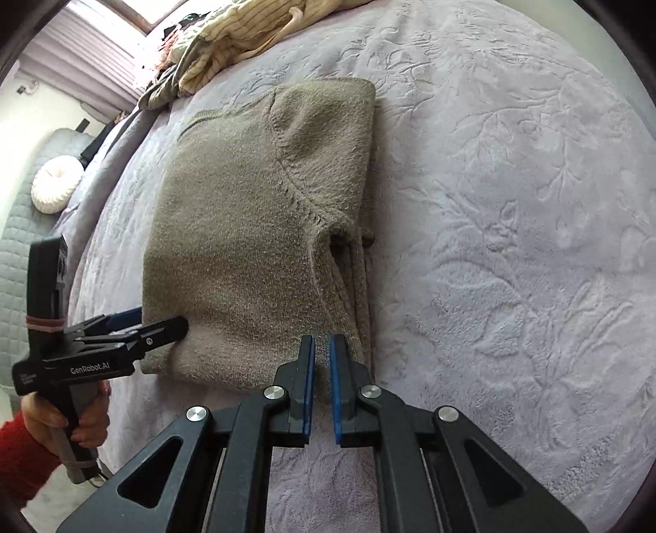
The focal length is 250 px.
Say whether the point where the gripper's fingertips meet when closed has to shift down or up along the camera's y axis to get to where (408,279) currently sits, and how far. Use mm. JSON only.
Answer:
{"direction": "up", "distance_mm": 36}

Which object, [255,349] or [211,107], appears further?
[211,107]

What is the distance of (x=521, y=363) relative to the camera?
8.4 cm

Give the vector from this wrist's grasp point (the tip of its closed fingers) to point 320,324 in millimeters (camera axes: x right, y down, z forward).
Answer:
(-2, -12, 4)

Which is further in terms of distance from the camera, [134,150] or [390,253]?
[134,150]

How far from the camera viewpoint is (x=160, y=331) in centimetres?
15.2

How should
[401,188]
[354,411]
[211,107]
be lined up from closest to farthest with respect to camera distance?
1. [354,411]
2. [401,188]
3. [211,107]

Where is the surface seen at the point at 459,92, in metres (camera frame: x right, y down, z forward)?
(0.107, -0.145, 0.132)

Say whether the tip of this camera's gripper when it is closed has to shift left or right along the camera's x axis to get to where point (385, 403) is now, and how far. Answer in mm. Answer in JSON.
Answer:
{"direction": "right", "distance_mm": 19}

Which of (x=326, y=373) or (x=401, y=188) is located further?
(x=401, y=188)

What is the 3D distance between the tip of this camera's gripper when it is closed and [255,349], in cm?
4.4

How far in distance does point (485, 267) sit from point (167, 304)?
225 millimetres

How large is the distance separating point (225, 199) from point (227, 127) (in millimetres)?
99

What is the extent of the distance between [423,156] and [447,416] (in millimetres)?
150

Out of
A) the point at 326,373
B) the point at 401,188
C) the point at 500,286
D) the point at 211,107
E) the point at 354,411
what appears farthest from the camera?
the point at 211,107

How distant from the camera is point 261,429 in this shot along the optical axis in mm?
61

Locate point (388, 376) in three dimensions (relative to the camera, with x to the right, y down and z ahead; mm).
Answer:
(33, 48, 115)

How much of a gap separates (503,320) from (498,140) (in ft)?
0.368

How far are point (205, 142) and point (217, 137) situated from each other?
17 millimetres

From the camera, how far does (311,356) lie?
4.13 inches

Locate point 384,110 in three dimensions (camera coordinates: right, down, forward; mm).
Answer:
(52, -137, 166)

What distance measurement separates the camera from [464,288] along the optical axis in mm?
109

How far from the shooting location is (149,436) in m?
0.182

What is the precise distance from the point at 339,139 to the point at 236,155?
0.087 meters

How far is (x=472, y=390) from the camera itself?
0.092 metres

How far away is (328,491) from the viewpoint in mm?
104

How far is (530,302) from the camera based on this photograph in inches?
3.51
